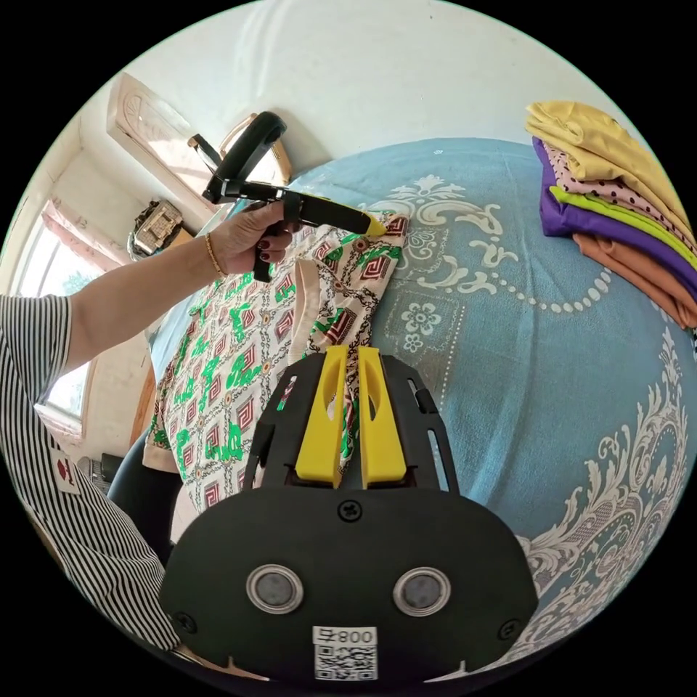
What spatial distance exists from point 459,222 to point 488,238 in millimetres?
49

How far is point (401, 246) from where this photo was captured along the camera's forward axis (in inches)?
9.11

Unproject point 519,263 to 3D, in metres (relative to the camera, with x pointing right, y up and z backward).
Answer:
(0.182, 0.096, -0.157)

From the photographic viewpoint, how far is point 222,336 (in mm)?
347

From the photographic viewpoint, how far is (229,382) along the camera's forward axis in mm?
282

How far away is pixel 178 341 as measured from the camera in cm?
47.5

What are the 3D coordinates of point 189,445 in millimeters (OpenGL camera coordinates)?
(-279, -160, -272)

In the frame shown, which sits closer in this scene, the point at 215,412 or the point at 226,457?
the point at 226,457

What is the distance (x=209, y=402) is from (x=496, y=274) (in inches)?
17.06

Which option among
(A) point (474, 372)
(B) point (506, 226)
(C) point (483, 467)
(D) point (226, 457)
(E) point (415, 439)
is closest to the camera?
(E) point (415, 439)

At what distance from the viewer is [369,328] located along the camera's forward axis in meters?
0.20

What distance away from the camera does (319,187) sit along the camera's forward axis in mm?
449

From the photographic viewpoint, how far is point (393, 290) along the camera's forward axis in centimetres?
21.2

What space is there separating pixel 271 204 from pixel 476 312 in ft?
0.78

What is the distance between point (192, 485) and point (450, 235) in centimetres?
51.8

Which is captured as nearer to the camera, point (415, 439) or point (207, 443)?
point (415, 439)

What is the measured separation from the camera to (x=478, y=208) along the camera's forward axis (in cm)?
20.4

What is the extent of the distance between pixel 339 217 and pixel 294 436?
0.787 ft

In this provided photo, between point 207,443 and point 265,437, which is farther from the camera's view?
point 207,443

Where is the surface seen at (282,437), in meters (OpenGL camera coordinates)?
(-0.024, -0.030, -0.069)

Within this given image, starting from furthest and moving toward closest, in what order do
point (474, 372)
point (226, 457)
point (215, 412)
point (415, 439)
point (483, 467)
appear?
point (215, 412)
point (226, 457)
point (474, 372)
point (483, 467)
point (415, 439)

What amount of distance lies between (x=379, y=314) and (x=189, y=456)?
1.237 feet

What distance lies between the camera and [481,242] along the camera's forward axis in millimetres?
185
